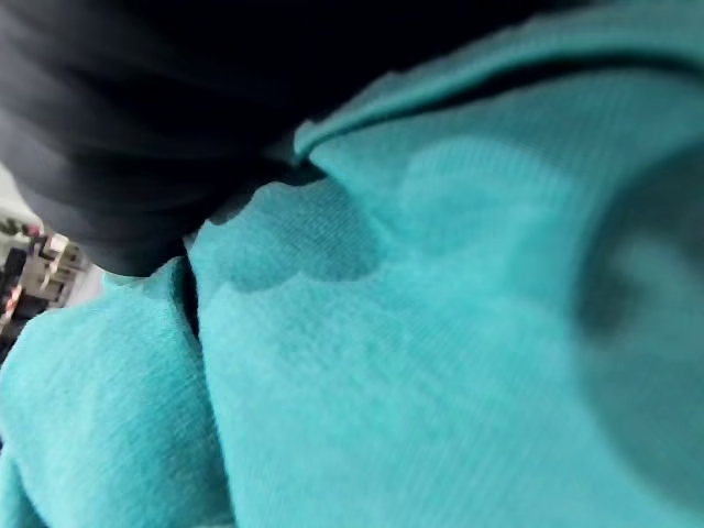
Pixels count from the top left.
Q1. Could you estimate how far the teal cloth near (418,331) is from the camera in cm?
A1. 5.9 centimetres

Q2. Point (373,494) closer than 8 centimetres to the lens? Return a boolean.
A2. True

Q3. Please report the distance between the lens and point (121,487). (Unit: cm)
A3. 6.1 centimetres

